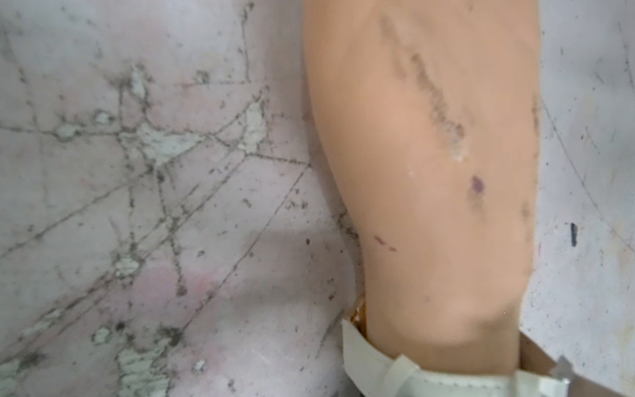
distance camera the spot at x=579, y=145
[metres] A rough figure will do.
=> Roughly 0.20 metres from the viewpoint.
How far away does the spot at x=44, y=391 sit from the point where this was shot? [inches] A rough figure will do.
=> 4 inches, roughly.
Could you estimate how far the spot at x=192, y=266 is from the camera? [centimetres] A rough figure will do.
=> 11 centimetres, roughly.
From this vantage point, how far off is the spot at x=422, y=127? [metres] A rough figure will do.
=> Approximately 0.08 metres.
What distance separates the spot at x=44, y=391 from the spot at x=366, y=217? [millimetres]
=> The distance is about 87 millimetres.
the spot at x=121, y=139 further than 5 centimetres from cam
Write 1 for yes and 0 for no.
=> 1
